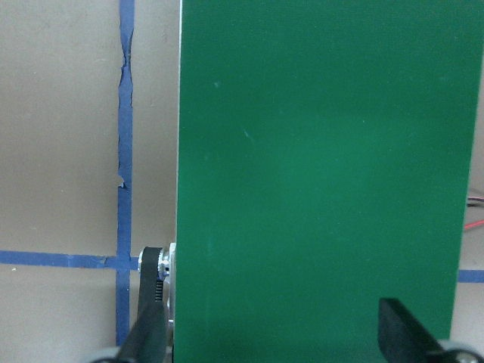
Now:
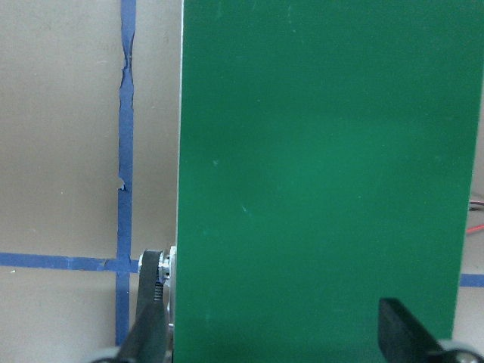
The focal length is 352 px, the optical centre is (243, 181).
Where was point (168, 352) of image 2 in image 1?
[168, 348]
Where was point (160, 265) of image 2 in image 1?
[160, 262]
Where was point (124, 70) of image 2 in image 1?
[123, 68]
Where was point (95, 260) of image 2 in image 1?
[95, 257]
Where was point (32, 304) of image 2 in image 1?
[33, 302]
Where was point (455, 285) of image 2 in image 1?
[454, 283]
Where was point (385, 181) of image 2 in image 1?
[384, 179]
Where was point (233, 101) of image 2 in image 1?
[232, 100]
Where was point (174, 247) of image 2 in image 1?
[173, 244]
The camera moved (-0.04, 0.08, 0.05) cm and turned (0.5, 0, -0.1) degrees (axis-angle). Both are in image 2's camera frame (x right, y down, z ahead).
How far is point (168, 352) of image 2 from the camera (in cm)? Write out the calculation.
Same point in image 1: (168, 348)
Lens distortion: small
Without the rotation = (168, 348) rotated by (-0.5, 0, 0.1) degrees = (167, 352)
Parallax in x = 167 - 168 = -1 px, too small to triangulate
Estimated depth: about 18.8 cm
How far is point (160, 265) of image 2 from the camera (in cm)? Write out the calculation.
Same point in image 1: (160, 262)
Lens distortion: small
Without the rotation = (160, 262) rotated by (-0.5, 0, 0.1) degrees = (160, 265)
Parallax in x = 160 - 160 = 0 px, too small to triangulate
Estimated depth: about 21.4 cm
